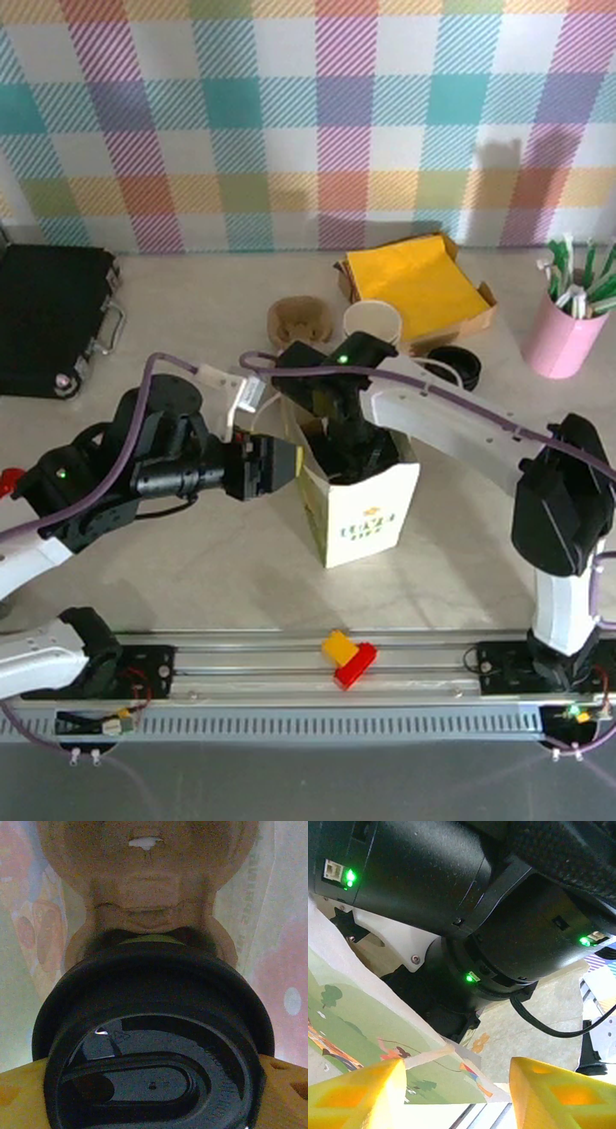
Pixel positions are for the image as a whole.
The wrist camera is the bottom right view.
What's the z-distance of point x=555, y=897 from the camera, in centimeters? about 8.9 centimeters
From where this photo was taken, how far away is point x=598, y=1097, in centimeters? about 6.4 centimeters
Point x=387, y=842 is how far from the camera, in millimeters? about 63 millimeters
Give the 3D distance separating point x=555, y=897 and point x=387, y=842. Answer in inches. about 2.3 inches
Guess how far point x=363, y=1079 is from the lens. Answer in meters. about 0.072 meters
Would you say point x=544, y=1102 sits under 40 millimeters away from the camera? no
